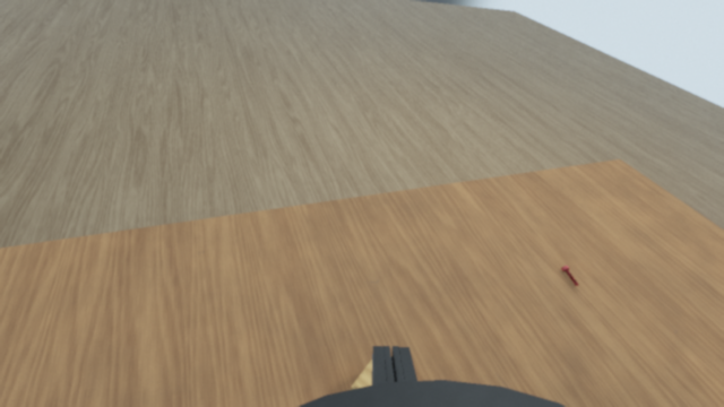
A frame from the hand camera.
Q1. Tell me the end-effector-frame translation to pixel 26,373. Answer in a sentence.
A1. Move the gripper 0.182 meters left, 0.039 meters down and 0.054 meters forward.

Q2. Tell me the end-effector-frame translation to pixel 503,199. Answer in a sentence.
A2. Move the gripper 0.136 meters right, 0.034 meters up and 0.242 meters forward.

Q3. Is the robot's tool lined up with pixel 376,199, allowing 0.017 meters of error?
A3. Nope

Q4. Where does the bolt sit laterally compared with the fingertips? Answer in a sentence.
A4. My estimate is 0.163 meters right.

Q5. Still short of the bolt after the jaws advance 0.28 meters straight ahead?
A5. Nope

